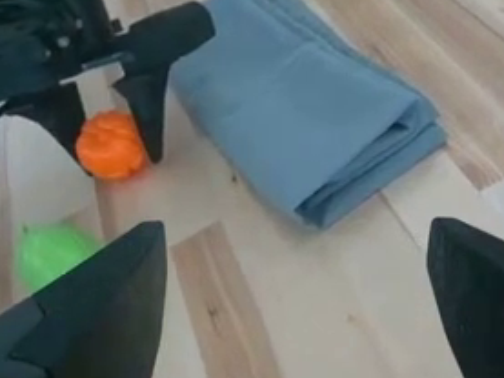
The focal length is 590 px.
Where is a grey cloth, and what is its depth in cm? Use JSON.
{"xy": [319, 124], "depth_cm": 36.3}
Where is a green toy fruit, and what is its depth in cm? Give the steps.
Position in the image: (55, 246)
Edges: (19, 268), (77, 231)
Span in the image = √((77 - 19)² + (268 - 231)²) = 69 px
Actual span ≈ 4.2 cm
Depth = focal length · actual span / span in the image = 590 · 4.2 / 69 = 35.9 cm
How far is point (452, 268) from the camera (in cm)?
9.4
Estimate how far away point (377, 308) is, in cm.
30.5
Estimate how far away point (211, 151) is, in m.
0.424
